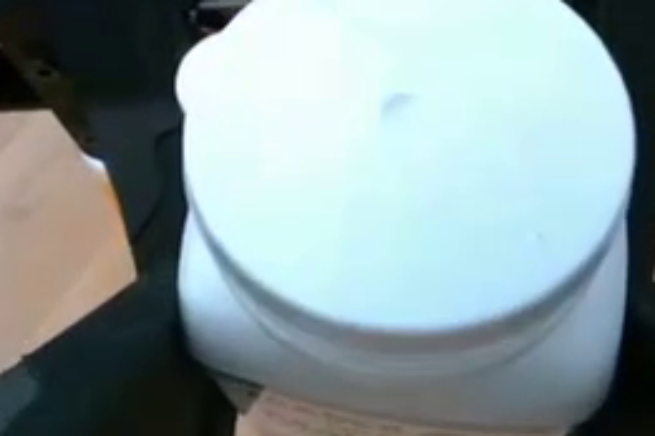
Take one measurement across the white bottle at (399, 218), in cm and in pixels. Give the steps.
Physical size ≈ 3.7 cm
Opposite edges: (190, 218), (623, 218)
Apparent size = 623 − 190 = 433 px
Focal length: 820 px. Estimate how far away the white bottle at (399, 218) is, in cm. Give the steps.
Depth = focal length × physical size ÷ apparent size = 820 × 3.7 ÷ 433 = 7.0 cm
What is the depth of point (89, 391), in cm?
6.8
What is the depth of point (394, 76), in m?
0.073
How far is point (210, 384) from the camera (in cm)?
10.2
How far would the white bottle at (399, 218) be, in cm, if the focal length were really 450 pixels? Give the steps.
Depth = focal length × physical size ÷ apparent size = 450 × 3.7 ÷ 433 = 3.8 cm
